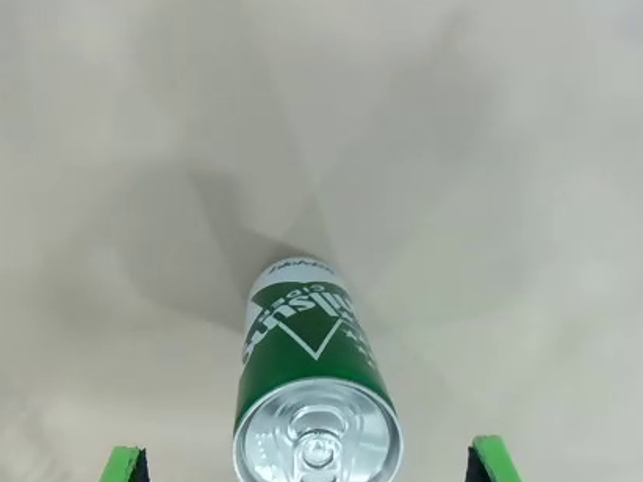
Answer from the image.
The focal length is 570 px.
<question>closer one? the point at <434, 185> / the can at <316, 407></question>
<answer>can at <316, 407></answer>
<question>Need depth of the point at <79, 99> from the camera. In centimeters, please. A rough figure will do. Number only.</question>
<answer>25</answer>
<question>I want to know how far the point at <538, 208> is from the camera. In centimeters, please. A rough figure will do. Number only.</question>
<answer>28</answer>
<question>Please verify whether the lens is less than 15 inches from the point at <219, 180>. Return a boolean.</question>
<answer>True</answer>
